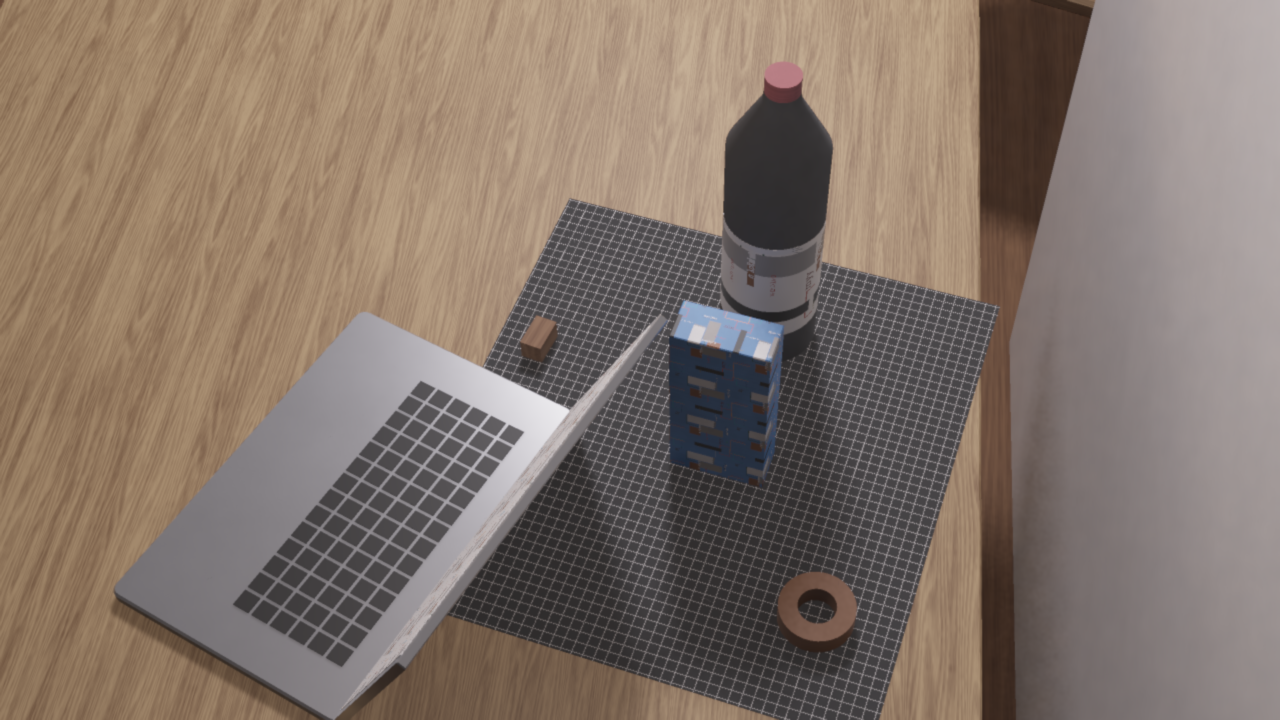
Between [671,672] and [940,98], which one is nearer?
[671,672]

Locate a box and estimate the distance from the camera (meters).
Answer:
[724, 392], 1.352 meters

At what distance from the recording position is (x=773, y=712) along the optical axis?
51.75 inches

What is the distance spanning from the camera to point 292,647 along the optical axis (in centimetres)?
134.4

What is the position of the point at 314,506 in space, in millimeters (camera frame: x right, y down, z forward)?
(-276, 124, 1425)

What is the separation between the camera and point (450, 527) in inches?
55.49

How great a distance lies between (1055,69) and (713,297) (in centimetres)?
160.0

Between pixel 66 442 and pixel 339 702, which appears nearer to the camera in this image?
pixel 339 702

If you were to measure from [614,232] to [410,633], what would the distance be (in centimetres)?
54.7

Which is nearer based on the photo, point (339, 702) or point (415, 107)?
point (339, 702)

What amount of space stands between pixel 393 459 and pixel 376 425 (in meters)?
0.041

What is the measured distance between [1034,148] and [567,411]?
5.232 ft

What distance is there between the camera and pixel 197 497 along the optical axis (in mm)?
1433

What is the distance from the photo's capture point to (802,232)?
1.391m

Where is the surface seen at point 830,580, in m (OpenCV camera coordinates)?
(0.155, 0.179, 1.364)

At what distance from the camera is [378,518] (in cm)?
141.5

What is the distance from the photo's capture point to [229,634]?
1352 mm

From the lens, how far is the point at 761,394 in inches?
52.66

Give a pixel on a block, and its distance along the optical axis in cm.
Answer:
(539, 338), 152.0 cm
